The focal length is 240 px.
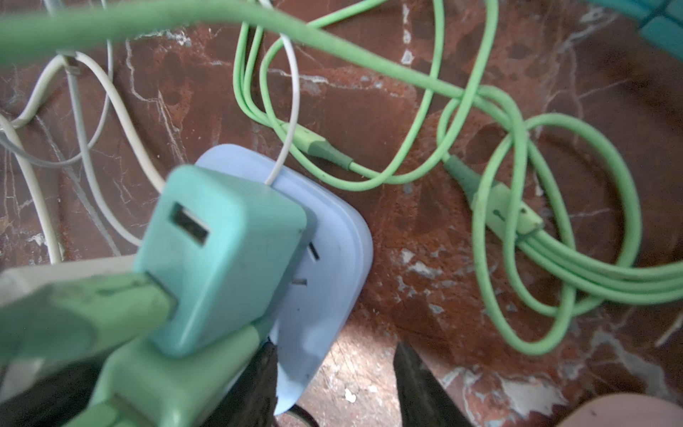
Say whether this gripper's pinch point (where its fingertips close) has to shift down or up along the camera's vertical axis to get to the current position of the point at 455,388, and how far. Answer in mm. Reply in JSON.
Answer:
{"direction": "down", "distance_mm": 23}

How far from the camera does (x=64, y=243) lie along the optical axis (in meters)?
0.200

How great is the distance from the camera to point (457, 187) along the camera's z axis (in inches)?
4.29

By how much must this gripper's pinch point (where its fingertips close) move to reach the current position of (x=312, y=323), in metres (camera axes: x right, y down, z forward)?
(-0.007, -0.010, 0.002)

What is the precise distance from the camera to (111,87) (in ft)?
0.582

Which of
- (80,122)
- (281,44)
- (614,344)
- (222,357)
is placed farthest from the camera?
(80,122)

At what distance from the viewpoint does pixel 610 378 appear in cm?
9.2

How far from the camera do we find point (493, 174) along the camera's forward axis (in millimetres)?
89

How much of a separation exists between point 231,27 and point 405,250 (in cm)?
16.2

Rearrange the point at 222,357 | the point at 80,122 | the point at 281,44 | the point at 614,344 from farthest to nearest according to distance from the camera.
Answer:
the point at 80,122 → the point at 281,44 → the point at 614,344 → the point at 222,357

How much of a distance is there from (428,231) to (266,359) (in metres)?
0.083

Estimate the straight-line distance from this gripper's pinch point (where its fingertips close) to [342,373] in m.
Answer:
0.041

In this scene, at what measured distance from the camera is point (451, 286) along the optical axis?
109 mm

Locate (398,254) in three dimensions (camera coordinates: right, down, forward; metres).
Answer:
(0.032, 0.018, 0.116)

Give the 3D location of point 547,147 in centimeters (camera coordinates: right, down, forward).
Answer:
(8.8, -2.6, 9.9)

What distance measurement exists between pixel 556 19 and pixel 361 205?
0.352ft

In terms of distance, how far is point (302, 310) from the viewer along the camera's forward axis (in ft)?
0.317

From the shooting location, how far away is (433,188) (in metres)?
0.112

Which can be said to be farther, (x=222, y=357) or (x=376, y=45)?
(x=376, y=45)

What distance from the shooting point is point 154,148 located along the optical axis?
16.8 cm

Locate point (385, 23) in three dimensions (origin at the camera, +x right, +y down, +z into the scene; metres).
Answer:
(0.026, -0.089, 0.120)

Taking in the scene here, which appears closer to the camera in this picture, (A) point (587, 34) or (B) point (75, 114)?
(A) point (587, 34)

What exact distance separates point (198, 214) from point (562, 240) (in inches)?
5.04

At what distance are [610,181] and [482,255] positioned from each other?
0.195 feet

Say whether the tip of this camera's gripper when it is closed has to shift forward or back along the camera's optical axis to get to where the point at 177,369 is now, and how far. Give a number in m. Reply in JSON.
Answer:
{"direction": "back", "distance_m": 0.037}

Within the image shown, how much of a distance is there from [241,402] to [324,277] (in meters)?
0.044

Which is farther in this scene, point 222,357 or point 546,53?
point 546,53
